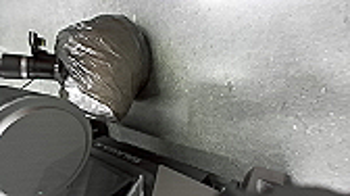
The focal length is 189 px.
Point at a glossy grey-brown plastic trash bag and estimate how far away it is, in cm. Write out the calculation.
Location: (111, 57)
Endpoints: (102, 15), (102, 113)
Size in the image = 113 - 15 = 98 px
Actual size ≈ 24.2 cm
Depth = focal length * actual size / size in the image = 189 * 24.2 / 98 = 46.7 cm
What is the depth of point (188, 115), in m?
0.49
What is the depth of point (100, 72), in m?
0.41
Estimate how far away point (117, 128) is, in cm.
66.0
